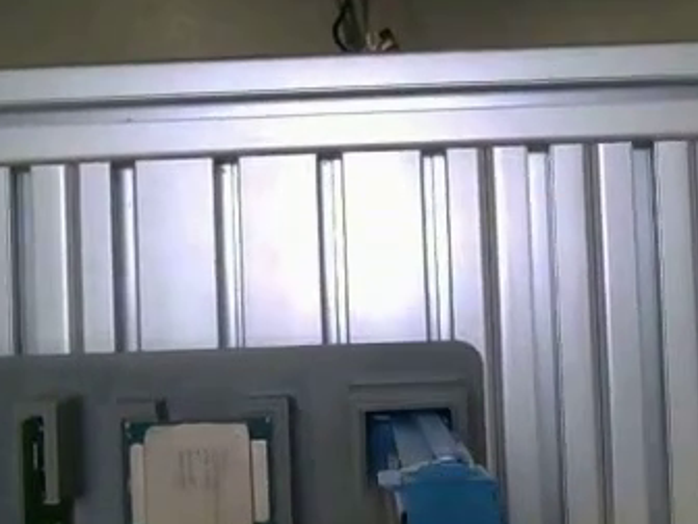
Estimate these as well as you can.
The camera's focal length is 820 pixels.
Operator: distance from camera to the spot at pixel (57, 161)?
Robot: 0.318 meters
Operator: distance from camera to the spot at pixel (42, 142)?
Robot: 0.319 meters
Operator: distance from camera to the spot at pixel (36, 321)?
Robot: 0.316 meters
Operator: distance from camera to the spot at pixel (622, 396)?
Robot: 0.299 meters
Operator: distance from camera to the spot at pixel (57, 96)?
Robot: 0.318 meters
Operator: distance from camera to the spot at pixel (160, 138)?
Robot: 0.316 meters
